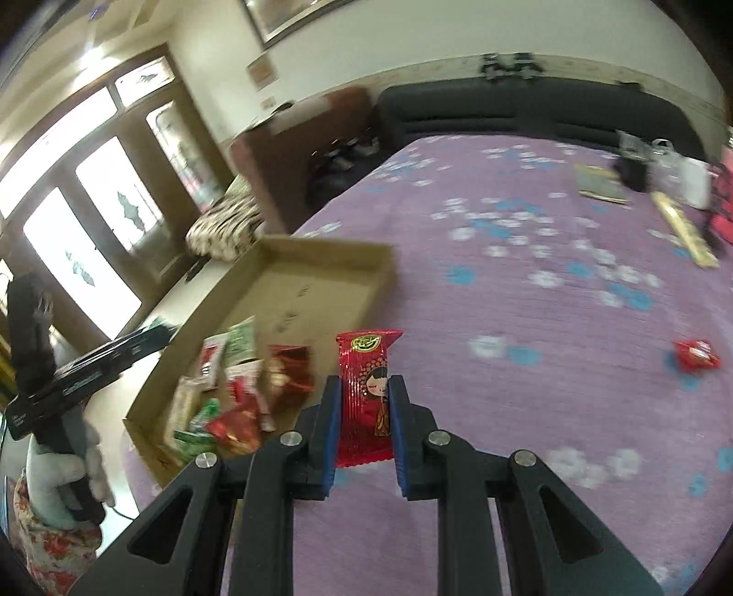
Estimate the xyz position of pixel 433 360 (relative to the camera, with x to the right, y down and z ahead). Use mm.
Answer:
(54, 39, 214)

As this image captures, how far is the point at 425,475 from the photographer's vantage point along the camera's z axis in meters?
0.065

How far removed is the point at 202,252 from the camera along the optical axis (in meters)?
2.187

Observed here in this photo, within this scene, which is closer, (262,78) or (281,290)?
(281,290)

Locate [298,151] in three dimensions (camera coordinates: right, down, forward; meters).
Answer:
(-0.326, -0.775, 1.193)

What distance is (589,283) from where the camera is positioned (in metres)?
0.202

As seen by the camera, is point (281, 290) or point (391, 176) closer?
point (281, 290)

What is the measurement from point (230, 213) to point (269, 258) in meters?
1.945

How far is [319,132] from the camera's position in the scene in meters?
1.247

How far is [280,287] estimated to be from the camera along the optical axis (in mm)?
329

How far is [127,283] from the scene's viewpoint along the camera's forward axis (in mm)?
2066

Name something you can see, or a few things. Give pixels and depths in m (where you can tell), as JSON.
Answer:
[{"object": "tall red snack packet", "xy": [367, 394], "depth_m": 0.113}, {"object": "small red packet", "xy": [696, 355]}]

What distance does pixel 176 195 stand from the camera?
7.529ft

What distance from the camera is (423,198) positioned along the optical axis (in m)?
0.386

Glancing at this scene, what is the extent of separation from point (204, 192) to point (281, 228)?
2.062m

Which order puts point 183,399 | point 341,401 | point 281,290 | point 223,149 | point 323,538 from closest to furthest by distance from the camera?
point 341,401
point 323,538
point 183,399
point 281,290
point 223,149

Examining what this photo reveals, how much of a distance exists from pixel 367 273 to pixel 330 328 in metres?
0.077

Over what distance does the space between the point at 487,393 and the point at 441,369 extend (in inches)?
1.61
